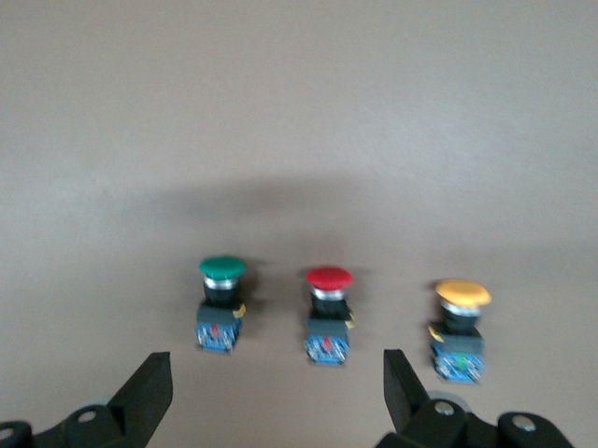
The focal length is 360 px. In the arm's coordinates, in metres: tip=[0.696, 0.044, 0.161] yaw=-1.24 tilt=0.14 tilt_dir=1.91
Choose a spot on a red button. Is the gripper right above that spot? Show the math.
Red button: pixel (329, 279)
Going straight down, the gripper lands at: (309, 278)
Error right in the picture: about 0.017 m
Error up in the picture: about 0.000 m
Picture right, in the arm's axes = (cos(yaw), sin(yaw)) = (cos(-1.24), sin(-1.24)) = (0.325, -0.946)
Picture up, in the arm's axes = (-sin(yaw), cos(yaw)) = (0.946, 0.325)
Move = error right * picture right + error up * picture up = 0.017 * (0.325, -0.946) + 0.000 * (0.946, 0.325) = (0.006, -0.016) m
Target = tip + move = (0.696, 0.044) + (0.006, -0.016) = (0.702, 0.028) m
Length of the move = sqrt(0.006^2 + (-0.016)^2) = 0.017 m
Lined up (within 0.02 m)? 0.017 < 0.02, so yes
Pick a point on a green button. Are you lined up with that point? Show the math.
Green button: pixel (222, 268)
Going straight down, the gripper lands at: (309, 278)
Error right in the picture: about -0.072 m
Error up in the picture: about 0.008 m
Picture right, in the arm's axes = (cos(yaw), sin(yaw)) = (cos(-1.24), sin(-1.24)) = (0.325, -0.946)
Picture up, in the arm's axes = (-sin(yaw), cos(yaw)) = (0.946, 0.325)
Move = error right * picture right + error up * picture up = -0.072 * (0.325, -0.946) + 0.008 * (0.946, 0.325) = (-0.016, 0.071) m
Target = tip + move = (0.696, 0.044) + (-0.016, 0.071) = (0.680, 0.115) m
Length of the move = sqrt((-0.016)^2 + 0.071^2) = 0.073 m
Lined up (within 0.02 m)? 0.073 >= 0.02, so no
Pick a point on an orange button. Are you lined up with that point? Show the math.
Orange button: pixel (462, 294)
Going straight down, the gripper lands at: (309, 278)
Error right in the picture: about 0.123 m
Error up in the picture: about -0.012 m
Picture right, in the arm's axes = (cos(yaw), sin(yaw)) = (cos(-1.24), sin(-1.24)) = (0.325, -0.946)
Picture up, in the arm's axes = (-sin(yaw), cos(yaw)) = (0.946, 0.325)
Move = error right * picture right + error up * picture up = 0.123 * (0.325, -0.946) + (-0.012) * (0.946, 0.325) = (0.029, -0.120) m
Target = tip + move = (0.696, 0.044) + (0.029, -0.120) = (0.725, -0.076) m
Length of the move = sqrt(0.029^2 + (-0.120)^2) = 0.123 m
Lined up (within 0.02 m)? 0.123 >= 0.02, so no
